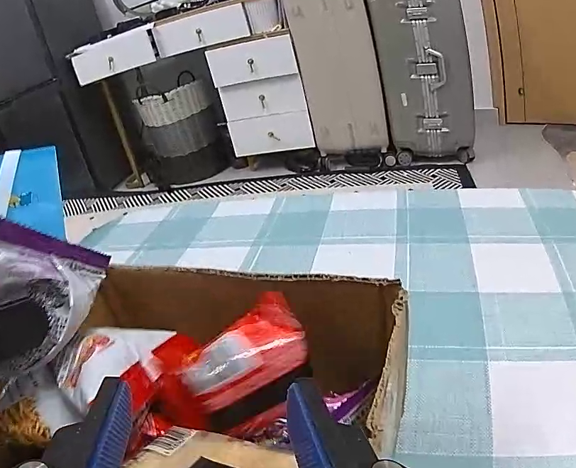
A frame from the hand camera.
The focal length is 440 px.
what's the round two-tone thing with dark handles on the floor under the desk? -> a woven basket
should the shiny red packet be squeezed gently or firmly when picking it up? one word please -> gently
What's the camera depth reading for the bag at [47, 282] (meters)? Roughly is fine. Tell me briefly. -> I'd say 0.18 m.
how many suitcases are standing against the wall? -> there are two suitcases.
